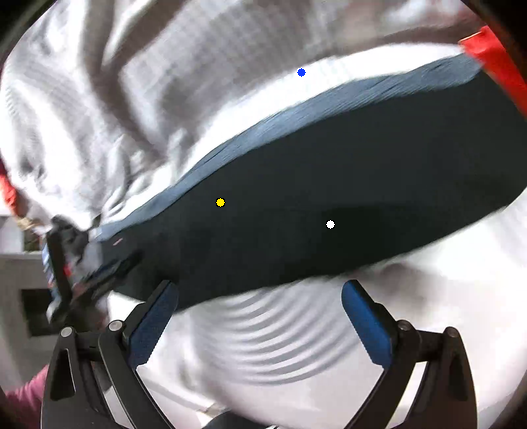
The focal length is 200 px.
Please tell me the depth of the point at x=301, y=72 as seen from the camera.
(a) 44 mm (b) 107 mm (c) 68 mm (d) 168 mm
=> (d) 168 mm
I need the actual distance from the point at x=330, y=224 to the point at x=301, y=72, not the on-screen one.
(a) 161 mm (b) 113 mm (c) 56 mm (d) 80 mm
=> (a) 161 mm
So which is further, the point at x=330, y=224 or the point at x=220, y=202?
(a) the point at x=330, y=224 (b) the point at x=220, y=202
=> (b) the point at x=220, y=202
